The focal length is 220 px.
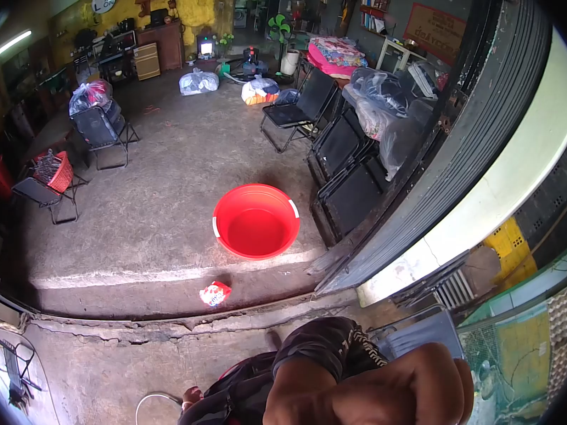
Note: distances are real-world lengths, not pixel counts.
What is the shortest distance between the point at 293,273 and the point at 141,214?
1.205 meters

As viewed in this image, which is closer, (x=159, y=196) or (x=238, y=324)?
(x=238, y=324)

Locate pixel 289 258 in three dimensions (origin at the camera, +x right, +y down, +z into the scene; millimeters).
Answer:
(42, 309, 1441)

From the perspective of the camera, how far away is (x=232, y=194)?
4.522 ft

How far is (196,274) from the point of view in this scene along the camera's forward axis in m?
1.309

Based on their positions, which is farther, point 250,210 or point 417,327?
point 250,210

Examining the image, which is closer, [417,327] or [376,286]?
[417,327]

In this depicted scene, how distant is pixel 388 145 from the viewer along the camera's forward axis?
0.938 meters

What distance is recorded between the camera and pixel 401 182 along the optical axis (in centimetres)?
51.6

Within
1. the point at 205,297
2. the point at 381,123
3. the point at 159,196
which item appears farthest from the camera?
the point at 159,196

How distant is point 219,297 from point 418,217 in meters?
1.166

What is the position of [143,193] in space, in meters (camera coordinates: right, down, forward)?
(-1.125, -0.160, 1.488)

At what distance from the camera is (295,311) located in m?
1.316

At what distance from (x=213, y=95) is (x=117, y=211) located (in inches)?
71.96

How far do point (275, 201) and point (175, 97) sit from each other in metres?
2.222

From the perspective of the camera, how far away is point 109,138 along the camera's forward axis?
1.338 meters

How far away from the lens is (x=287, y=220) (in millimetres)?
1361

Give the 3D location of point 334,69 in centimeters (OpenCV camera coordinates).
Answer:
(43.5, -119.0, 149.7)

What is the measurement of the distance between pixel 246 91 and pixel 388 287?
7.676ft

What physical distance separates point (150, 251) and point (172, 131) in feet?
4.179

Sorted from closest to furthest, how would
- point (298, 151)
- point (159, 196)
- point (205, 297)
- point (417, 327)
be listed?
1. point (417, 327)
2. point (205, 297)
3. point (159, 196)
4. point (298, 151)

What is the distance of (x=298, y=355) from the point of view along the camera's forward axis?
0.183 metres

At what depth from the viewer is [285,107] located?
6.450 ft
